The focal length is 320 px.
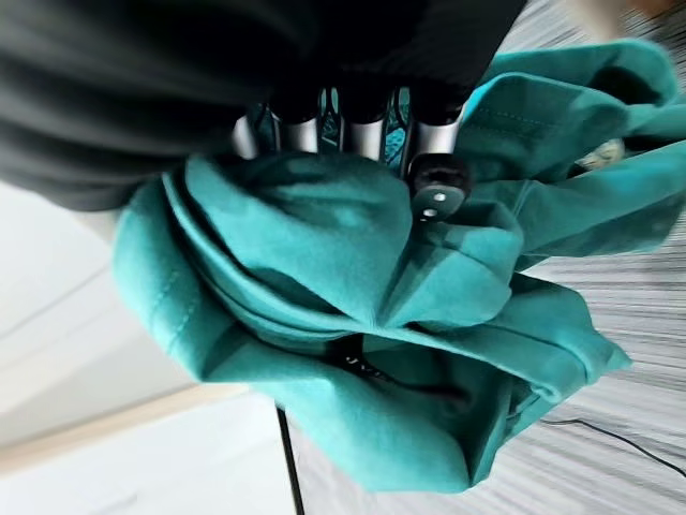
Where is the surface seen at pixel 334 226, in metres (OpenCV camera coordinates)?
(0.000, -0.010, 0.075)

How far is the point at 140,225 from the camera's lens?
0.08m

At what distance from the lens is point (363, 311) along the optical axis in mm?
75

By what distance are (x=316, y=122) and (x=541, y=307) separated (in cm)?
9.1

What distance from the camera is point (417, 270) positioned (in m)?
0.08

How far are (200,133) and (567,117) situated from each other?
0.682ft

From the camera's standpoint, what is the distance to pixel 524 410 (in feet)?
0.48

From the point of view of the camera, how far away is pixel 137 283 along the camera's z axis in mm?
81

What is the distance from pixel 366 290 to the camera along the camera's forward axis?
0.246ft

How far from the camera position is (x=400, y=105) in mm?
108

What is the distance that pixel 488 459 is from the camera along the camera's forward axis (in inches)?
4.43

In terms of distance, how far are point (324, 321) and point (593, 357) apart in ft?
0.29

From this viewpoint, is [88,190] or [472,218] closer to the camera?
[88,190]

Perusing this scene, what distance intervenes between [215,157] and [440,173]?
0.06 metres

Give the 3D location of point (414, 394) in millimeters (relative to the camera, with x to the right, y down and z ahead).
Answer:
(36, 56, 146)

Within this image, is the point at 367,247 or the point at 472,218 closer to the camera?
the point at 367,247

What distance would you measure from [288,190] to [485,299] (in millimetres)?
55

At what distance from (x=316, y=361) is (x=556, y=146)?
0.19m

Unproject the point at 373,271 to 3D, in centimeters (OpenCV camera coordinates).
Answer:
(0.9, 0.0, 7.5)

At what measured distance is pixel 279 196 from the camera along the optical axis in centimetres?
7.8
